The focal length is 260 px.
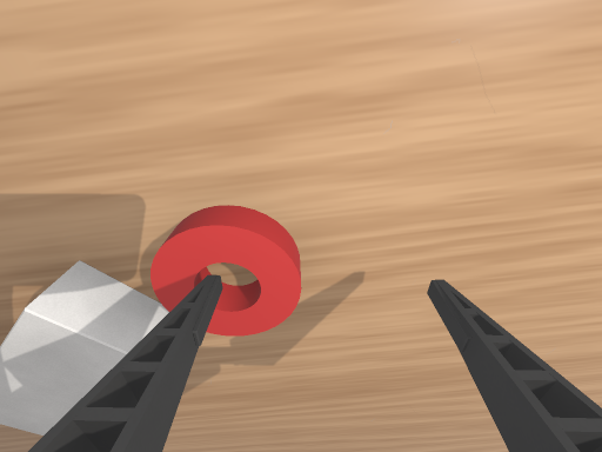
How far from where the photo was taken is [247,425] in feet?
0.776

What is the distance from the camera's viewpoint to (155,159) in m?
0.112

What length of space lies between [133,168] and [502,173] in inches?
6.55

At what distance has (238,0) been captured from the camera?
8.6 cm

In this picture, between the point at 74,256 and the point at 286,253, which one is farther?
the point at 74,256

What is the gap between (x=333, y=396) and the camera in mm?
214

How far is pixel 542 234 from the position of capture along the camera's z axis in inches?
5.40

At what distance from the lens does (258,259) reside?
11.7cm

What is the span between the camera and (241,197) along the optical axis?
0.122 meters

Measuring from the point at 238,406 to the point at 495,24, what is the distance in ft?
0.934

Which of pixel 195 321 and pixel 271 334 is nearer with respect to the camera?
pixel 195 321

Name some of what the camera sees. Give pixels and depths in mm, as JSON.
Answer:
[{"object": "block", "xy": [68, 345], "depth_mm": 121}]

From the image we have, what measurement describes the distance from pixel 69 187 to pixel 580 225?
0.824 ft

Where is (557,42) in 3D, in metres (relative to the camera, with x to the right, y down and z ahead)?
(0.093, -0.066, 0.094)

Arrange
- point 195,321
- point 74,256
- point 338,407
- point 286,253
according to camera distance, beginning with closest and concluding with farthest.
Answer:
point 195,321 → point 286,253 → point 74,256 → point 338,407

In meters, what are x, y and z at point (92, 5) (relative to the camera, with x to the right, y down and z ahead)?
(-0.069, -0.073, 0.086)

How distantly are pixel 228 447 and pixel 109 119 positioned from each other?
1.007 feet

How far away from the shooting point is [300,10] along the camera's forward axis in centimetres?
8.8
